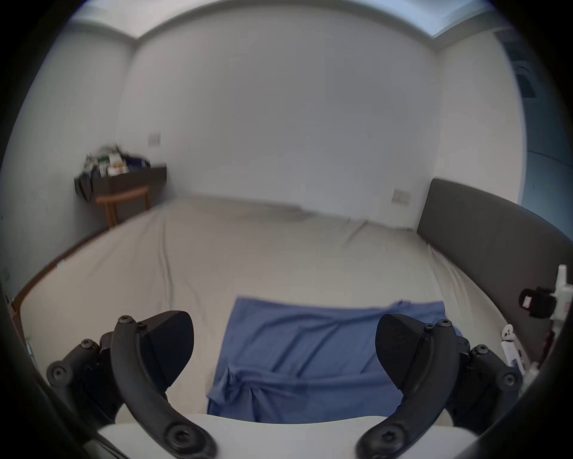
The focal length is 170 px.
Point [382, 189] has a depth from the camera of 1154 millimetres.
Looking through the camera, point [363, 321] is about 390 millimetres away.
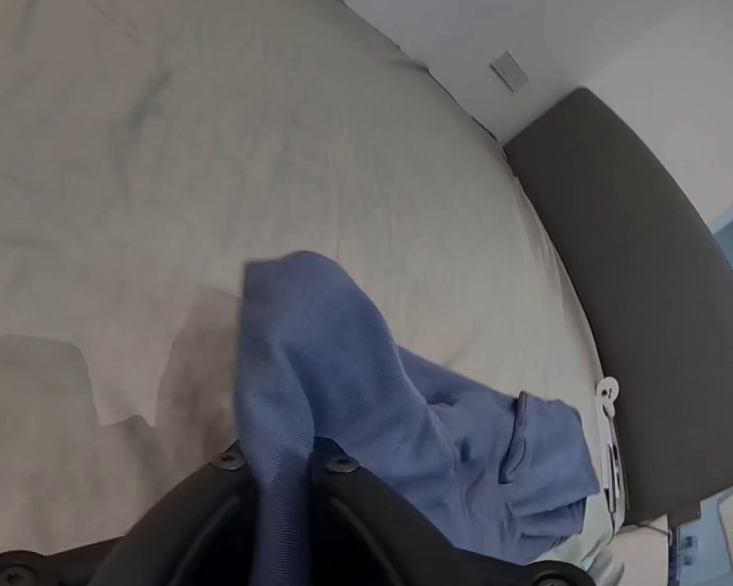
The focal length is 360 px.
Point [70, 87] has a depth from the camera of 140 millimetres.
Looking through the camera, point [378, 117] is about 464 millimetres away.
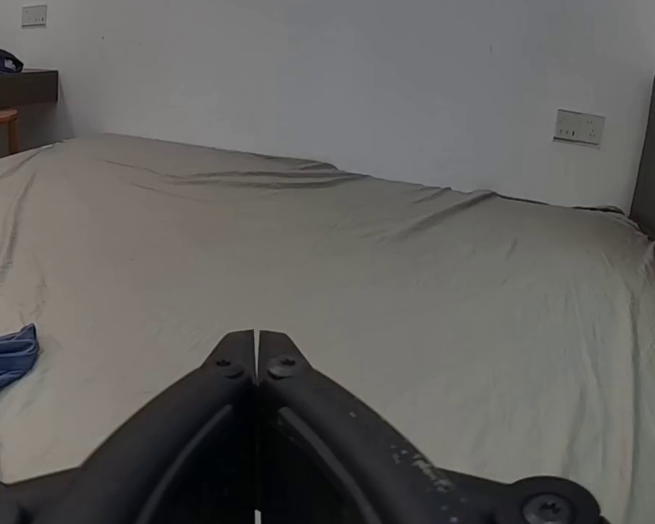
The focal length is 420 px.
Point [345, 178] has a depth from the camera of 1254 millimetres.
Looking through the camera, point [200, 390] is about 85 millimetres away.
